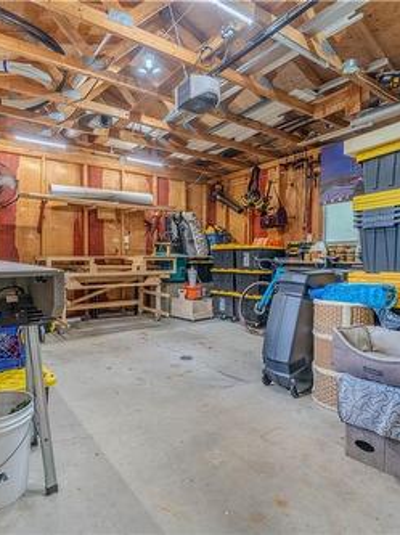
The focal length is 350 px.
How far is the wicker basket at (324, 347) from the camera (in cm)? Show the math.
Edges: (323, 333), (323, 368)
Actual size ≈ 24.6 cm
Size in pixels = 368 - 333 = 35 px
Depth = focal length × actual size / size in pixels = 350 × 24.6 / 35 = 246.0 cm
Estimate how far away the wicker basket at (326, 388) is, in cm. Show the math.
Edges: (326, 368), (323, 406)
Actual size ≈ 26.6 cm
Size in pixels = √((326 - 323)² + (406 - 368)²) = 38 px
Depth = focal length × actual size / size in pixels = 350 × 26.6 / 38 = 245.0 cm
